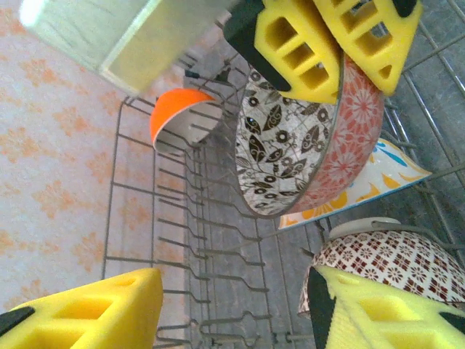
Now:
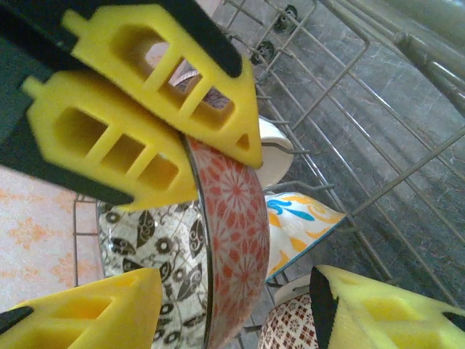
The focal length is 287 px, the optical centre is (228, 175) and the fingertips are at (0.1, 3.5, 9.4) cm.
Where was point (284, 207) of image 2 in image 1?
[378, 147]
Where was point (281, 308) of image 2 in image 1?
[349, 238]
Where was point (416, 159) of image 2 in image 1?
out of view
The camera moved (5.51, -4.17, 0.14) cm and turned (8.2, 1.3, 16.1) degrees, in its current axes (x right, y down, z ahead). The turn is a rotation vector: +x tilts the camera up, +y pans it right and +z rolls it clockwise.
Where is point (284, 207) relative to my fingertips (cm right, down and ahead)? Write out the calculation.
In image 1: (378, 147)
Lens distortion: small
With the camera's turn undone = (378, 147) rotated by (-8.2, -1.3, -16.1) degrees = (360, 149)
Disparity in x = 360 - 284 = 76 px
Pixels from centre = 360 - 228 = 132 px
Depth = (focal length · move right - pixels from centre · move ahead) / disparity = (287 · 5.51 - 132 · 0.14) / 76 = (1581.37 - 18.48) / 76 = 1562.89 / 76 = 20.6 cm
Right of the camera = (x - centre x) · depth / focal length = (284 - 228) · 20.6 / 287 = 4.0 cm
Down from the camera = (y - centre y) · depth / focal length = (207 - 175) · 20.6 / 287 = 2.3 cm
From the fingertips = (right, down, depth) - fingertips = (4.0, 2.3, 20.6) - (0.1, 3.5, 9.4) = (3.9, -1.2, 11.2) cm
If I closed now, would that point be between the fingertips? no
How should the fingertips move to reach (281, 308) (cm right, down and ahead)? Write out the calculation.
In image 1: (349, 238)
Lens distortion: small
With the camera's turn undone = (349, 238) rotated by (-8.2, -1.3, -16.1) degrees = (364, 245)
Disparity in x = 364 - 281 = 83 px
Pixels from centre = 364 - 228 = 136 px
Depth = (focal length · move right - pixels from centre · move ahead) / disparity = (287 · 5.51 - 136 · 0.14) / 83 = (1581.37 - 19.04) / 83 = 1562.33 / 83 = 18.8 cm
Right of the camera = (x - centre x) · depth / focal length = (281 - 228) · 18.8 / 287 = 3.5 cm
Down from the camera = (y - centre y) · depth / focal length = (308 - 175) · 18.8 / 287 = 8.7 cm
From the fingertips = (right, down, depth) - fingertips = (3.5, 8.7, 18.8) - (0.1, 3.5, 9.4) = (3.4, 5.2, 9.4) cm
If I closed now, would that point be between the fingertips? no
